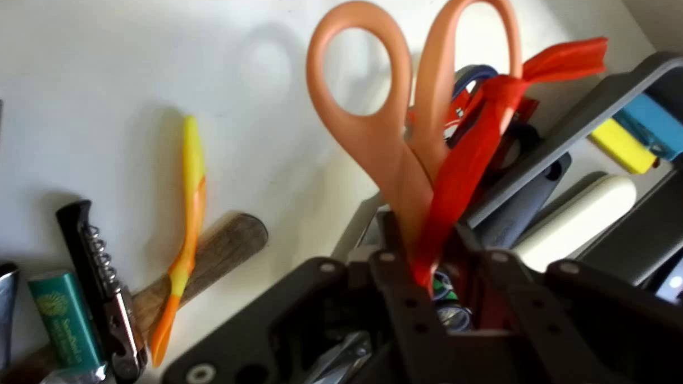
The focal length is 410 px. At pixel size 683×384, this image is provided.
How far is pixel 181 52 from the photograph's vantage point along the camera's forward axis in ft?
0.75

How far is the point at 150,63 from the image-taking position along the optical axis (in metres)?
0.23

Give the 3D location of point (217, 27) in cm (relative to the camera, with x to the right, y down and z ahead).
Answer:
(-6.8, -9.0, 22.8)

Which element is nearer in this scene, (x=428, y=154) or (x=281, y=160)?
(x=428, y=154)

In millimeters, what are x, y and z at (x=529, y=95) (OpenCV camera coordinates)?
(118, -61, 258)

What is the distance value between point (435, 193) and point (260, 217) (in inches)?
5.49

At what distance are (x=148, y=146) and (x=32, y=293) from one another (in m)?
0.11

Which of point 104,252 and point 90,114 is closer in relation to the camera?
point 90,114

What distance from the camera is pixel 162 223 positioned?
0.26 meters

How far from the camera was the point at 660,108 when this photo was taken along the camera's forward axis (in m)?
0.23

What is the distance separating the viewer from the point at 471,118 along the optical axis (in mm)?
250

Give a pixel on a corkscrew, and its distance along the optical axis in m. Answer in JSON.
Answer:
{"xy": [95, 267], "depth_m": 0.252}

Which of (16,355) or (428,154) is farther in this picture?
(16,355)

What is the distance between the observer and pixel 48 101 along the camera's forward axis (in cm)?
23.0

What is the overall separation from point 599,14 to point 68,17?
0.984 ft

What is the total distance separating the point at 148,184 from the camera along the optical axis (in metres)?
0.25

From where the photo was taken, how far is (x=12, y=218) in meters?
0.25

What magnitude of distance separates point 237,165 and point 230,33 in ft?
0.25
